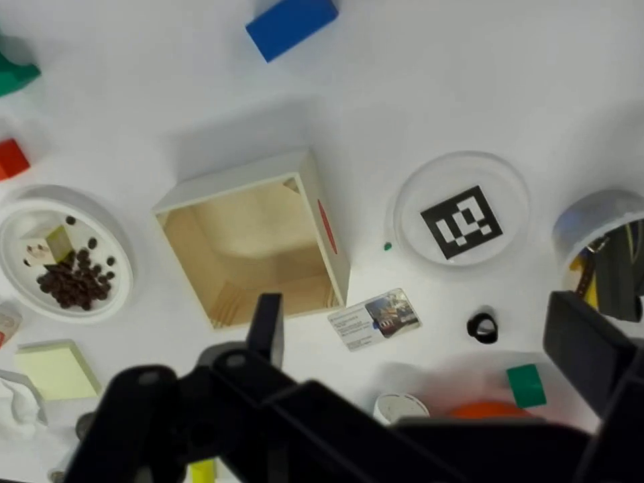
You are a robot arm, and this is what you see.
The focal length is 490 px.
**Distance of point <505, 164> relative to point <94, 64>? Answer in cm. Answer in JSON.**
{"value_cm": 35.2}

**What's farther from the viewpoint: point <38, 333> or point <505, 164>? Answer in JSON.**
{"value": "point <38, 333>"}

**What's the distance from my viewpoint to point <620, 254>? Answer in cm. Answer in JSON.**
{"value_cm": 39.5}

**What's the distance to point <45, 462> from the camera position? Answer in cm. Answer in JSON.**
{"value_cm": 69.7}

